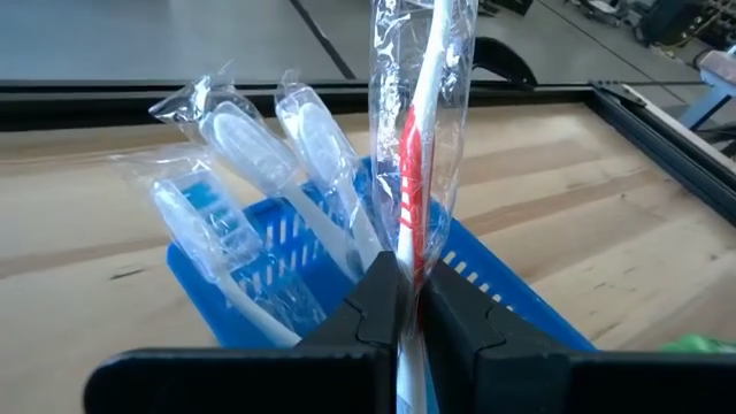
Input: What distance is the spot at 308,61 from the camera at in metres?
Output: 2.041 m from the camera.
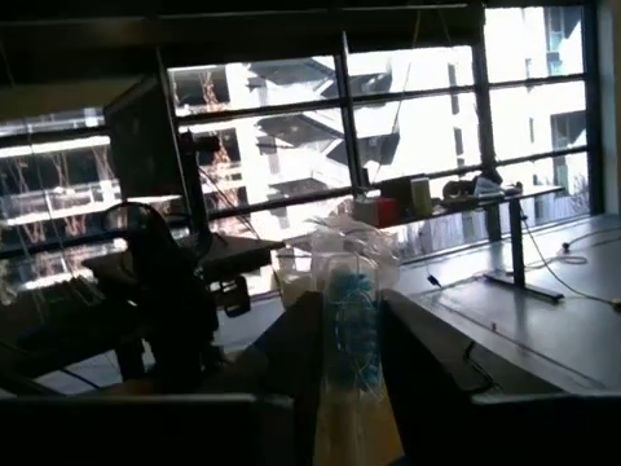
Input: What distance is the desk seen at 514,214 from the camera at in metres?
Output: 2.911 m from the camera.
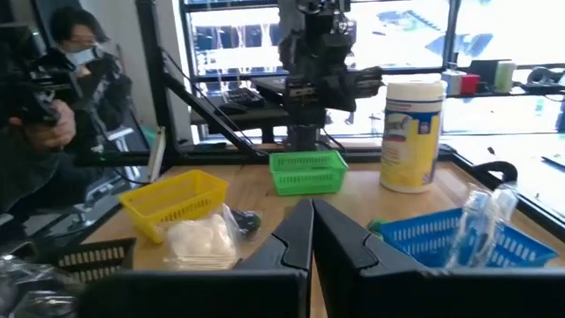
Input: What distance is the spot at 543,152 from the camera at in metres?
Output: 2.889 m from the camera.
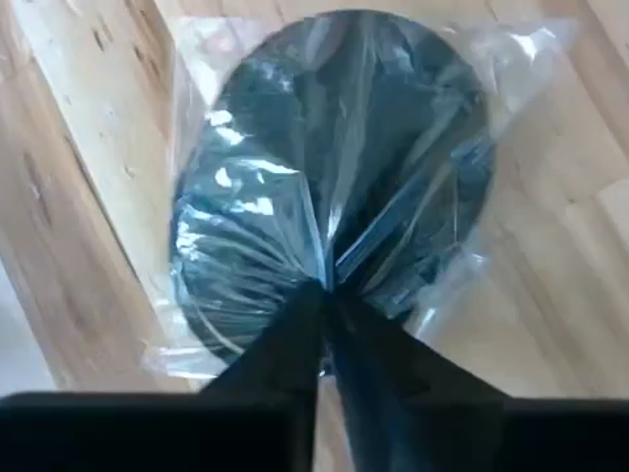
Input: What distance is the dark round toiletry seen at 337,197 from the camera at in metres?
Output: 0.110 m from the camera.
